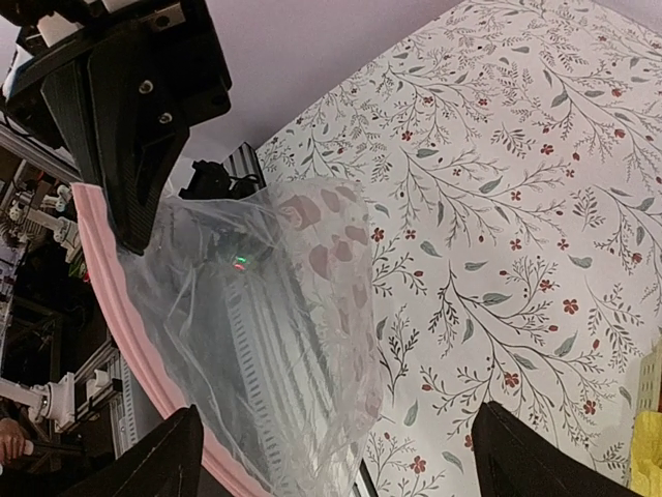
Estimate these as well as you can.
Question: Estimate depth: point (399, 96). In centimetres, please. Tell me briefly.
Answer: The depth is 54.4 centimeters.

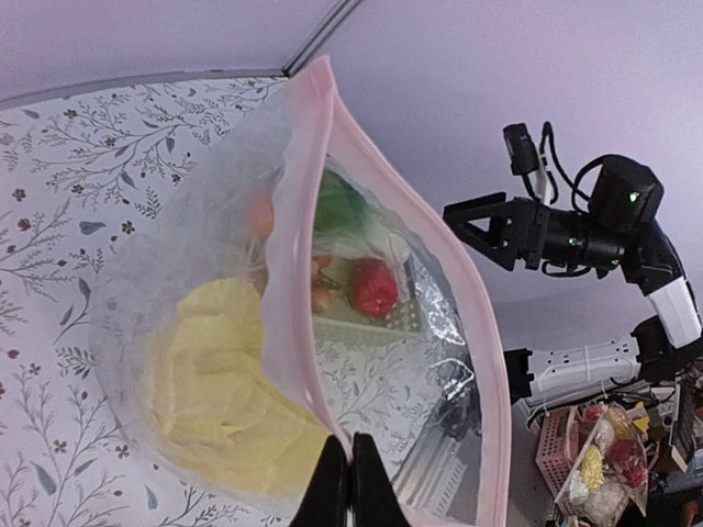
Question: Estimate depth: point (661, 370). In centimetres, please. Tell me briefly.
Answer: The depth is 41.6 centimeters.

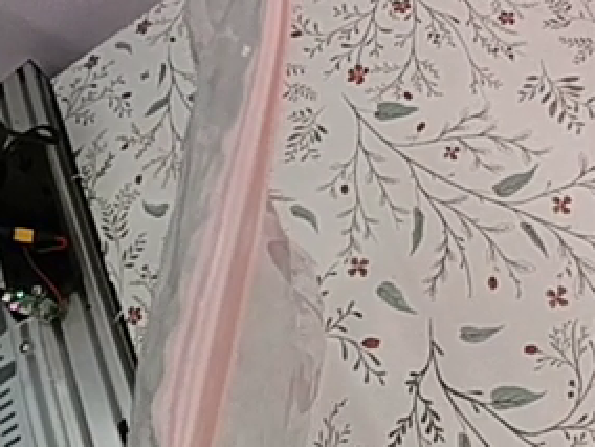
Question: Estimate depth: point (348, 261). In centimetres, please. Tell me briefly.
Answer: The depth is 47.8 centimeters.

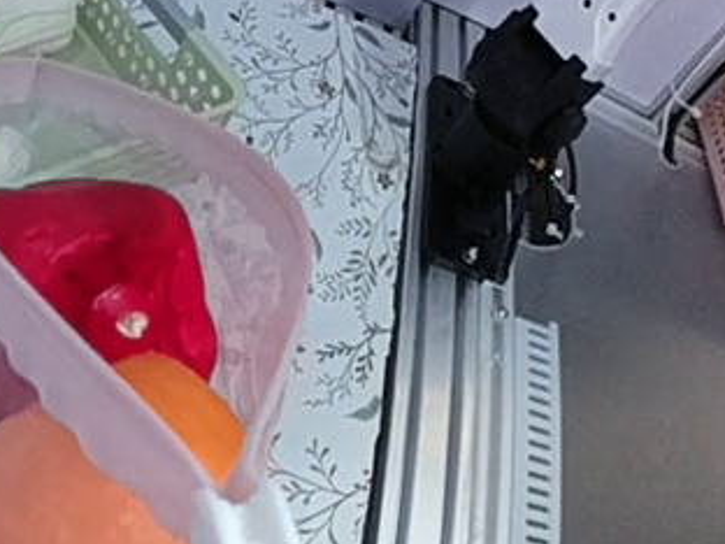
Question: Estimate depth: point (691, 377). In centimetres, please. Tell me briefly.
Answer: The depth is 61.6 centimeters.

